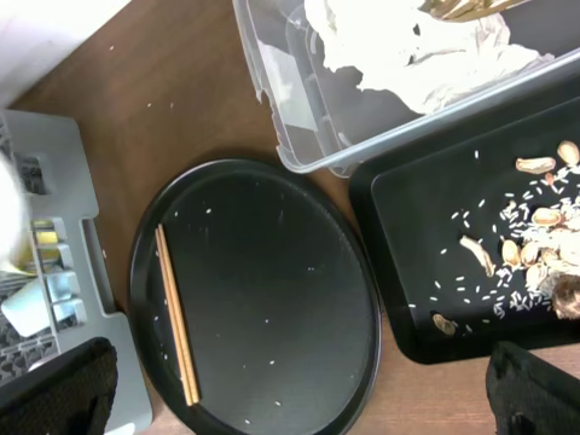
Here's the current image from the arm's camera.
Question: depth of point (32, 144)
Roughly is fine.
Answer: Approximately 22 in.

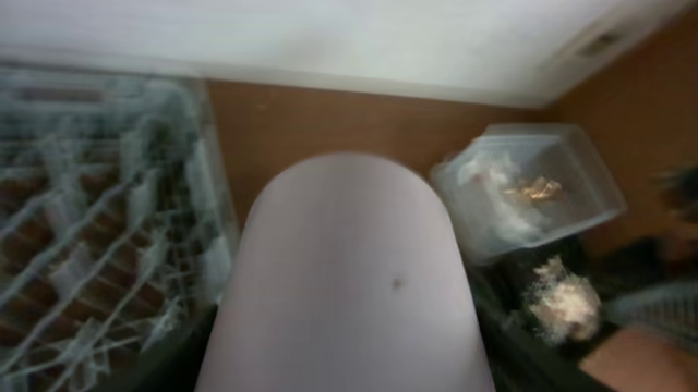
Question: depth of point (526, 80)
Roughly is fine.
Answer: Approximately 31 in.

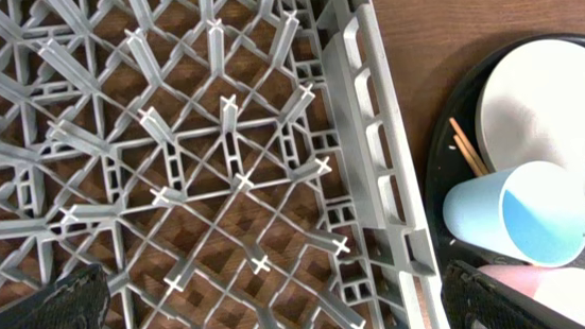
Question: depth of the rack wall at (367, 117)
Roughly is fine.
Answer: Approximately 11 in.

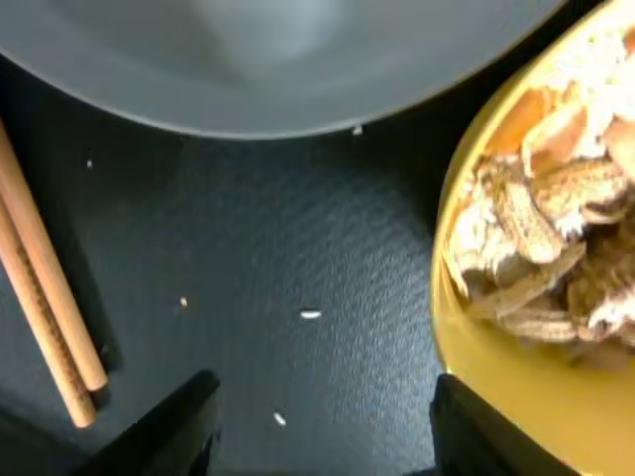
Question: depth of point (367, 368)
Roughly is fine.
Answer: Approximately 6 in.

